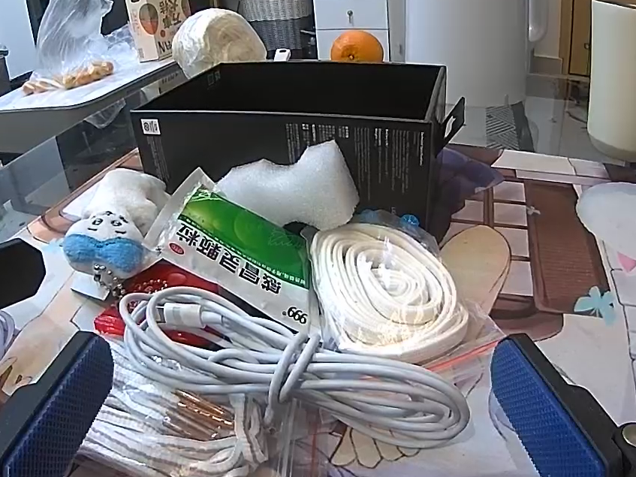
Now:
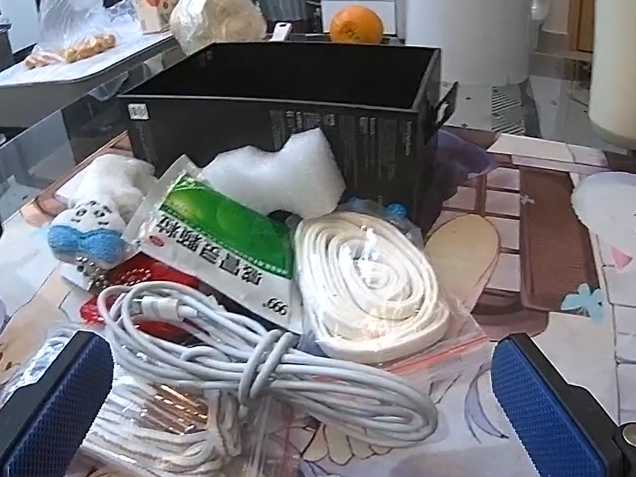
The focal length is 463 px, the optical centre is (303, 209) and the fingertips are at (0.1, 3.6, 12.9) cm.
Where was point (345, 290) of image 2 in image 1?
[365, 297]
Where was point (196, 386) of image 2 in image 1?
[221, 391]
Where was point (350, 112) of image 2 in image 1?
[364, 123]
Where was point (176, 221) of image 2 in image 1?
[195, 230]
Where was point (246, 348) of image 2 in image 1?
[273, 352]
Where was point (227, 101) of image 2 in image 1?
[242, 115]
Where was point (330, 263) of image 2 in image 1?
[348, 271]
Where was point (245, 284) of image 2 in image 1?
[265, 292]
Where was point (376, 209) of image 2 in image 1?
[390, 220]
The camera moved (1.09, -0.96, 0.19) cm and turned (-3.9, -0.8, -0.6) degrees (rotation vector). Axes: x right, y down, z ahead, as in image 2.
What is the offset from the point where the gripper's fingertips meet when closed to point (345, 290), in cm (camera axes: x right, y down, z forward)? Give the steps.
Same point in image 1: (365, 297)
Lens distortion: small
With the camera's turn undone = (365, 297) rotated by (3.9, 0.8, 0.6) degrees = (370, 266)
Parallax in x = 370 - 345 = 25 px
Pixels from centre = 370 - 303 = 67 px
Depth = (focal length * move right - pixels from centre * move ahead) / parallax = (463 * 1.09 - 67 * 0.19) / 25 = (504.67 - 12.73) / 25 = 491.94 / 25 = 19.7 cm
Right of the camera = (x - centre x) * depth / focal length = (345 - 303) * 19.7 / 463 = 1.8 cm
Down from the camera = (y - centre y) * depth / focal length = (290 - 209) * 19.7 / 463 = 3.4 cm
Offset = (right, down, depth) - fingertips = (1.8, 3.4, 19.7) - (0.1, 3.6, 12.9) = (1.7, -0.2, 6.8) cm
Between the fingers? no
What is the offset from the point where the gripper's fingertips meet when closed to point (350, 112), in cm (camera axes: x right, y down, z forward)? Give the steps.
Same point in image 1: (364, 123)
Lens distortion: small
With the camera's turn undone = (364, 123) rotated by (3.9, 0.8, 0.6) degrees = (373, 90)
Parallax in x = 373 - 350 = 23 px
Pixels from centre = 373 - 303 = 70 px
Depth = (focal length * move right - pixels from centre * move ahead) / parallax = (463 * 1.09 - 70 * 0.19) / 23 = (504.67 - 13.3) / 23 = 491.37 / 23 = 21.4 cm
Right of the camera = (x - centre x) * depth / focal length = (350 - 303) * 21.4 / 463 = 2.2 cm
Down from the camera = (y - centre y) * depth / focal length = (112 - 209) * 21.4 / 463 = -4.5 cm
Offset = (right, down, depth) - fingertips = (2.2, -4.5, 21.4) - (0.1, 3.6, 12.9) = (2.1, -8.1, 8.5) cm
Between the fingers? no
